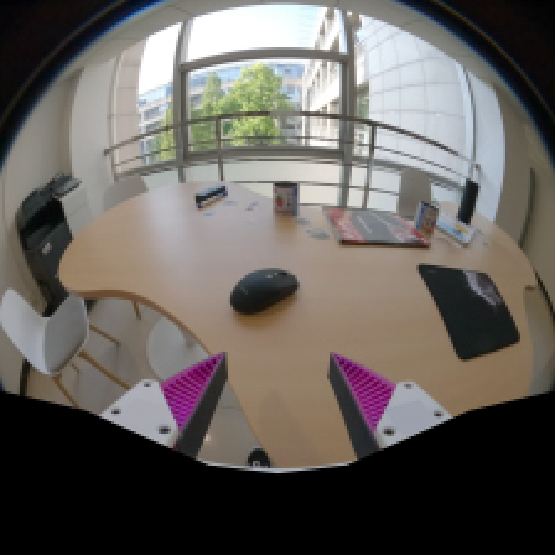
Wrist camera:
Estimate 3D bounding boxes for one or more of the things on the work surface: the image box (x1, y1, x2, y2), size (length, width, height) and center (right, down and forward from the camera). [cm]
- black computer mouse: [230, 268, 300, 315]; [10.0, 5.3, 3.4]; [-2.1, 2.1, 32.7] cm

